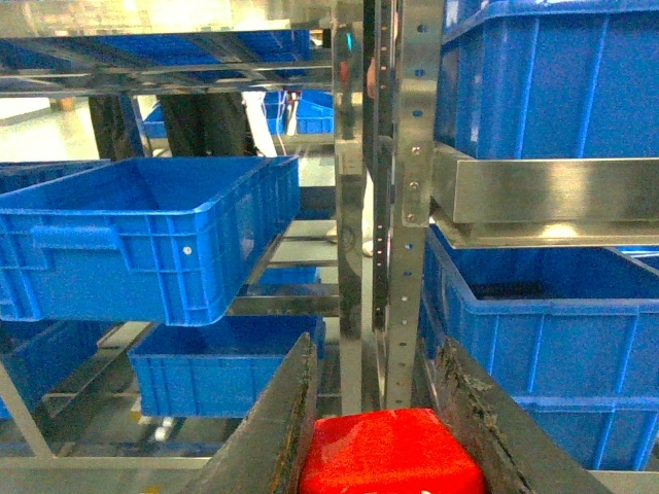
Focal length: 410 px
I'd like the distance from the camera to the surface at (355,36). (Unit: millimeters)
499 mm
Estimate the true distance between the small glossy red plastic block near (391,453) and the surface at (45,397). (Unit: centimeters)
133.8 cm
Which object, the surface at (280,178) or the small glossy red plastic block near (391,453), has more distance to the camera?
the surface at (280,178)
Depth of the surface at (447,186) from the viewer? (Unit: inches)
20.2 in
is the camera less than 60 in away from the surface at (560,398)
yep
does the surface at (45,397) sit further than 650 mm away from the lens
yep
